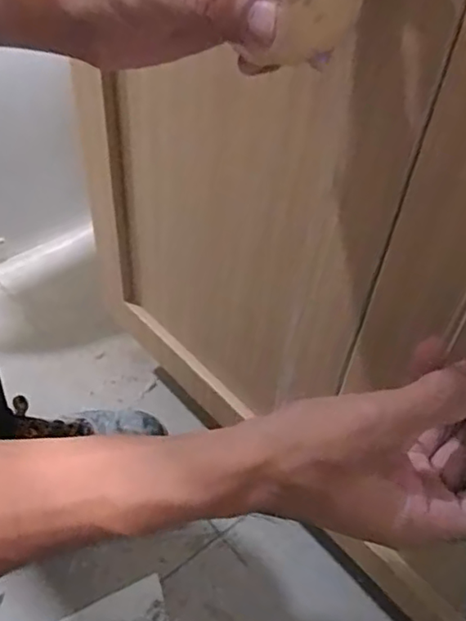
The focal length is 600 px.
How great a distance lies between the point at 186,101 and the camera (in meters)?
0.455

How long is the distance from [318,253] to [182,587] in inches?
16.09

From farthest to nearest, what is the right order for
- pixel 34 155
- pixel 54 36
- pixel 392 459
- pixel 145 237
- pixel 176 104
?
pixel 34 155 → pixel 145 237 → pixel 176 104 → pixel 54 36 → pixel 392 459

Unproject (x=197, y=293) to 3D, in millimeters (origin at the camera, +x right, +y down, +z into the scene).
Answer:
(-35, -16, 592)

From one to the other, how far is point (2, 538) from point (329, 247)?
0.258 meters

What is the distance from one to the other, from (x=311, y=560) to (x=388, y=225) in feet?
1.435

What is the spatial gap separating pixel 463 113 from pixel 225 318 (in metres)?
0.322

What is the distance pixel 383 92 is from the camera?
315 mm

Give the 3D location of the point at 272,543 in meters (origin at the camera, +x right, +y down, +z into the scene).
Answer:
(0.044, 0.262, 0.659)

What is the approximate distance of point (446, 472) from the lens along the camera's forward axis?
291 millimetres

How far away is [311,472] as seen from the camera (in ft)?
0.863

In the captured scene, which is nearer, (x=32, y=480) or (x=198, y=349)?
(x=32, y=480)

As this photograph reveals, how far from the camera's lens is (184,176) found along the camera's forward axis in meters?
0.511

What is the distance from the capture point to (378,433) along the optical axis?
0.837 ft

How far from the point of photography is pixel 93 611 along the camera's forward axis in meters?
0.595

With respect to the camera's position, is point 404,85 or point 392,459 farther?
point 404,85

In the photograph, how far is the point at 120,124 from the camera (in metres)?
0.537

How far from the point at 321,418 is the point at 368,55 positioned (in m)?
0.182

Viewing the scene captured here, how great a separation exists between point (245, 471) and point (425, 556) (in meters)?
0.306

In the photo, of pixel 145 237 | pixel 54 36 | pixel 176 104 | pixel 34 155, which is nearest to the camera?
pixel 54 36

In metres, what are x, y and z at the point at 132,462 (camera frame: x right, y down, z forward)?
(-0.048, 0.073, 0.282)

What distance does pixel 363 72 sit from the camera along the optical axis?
12.51 inches
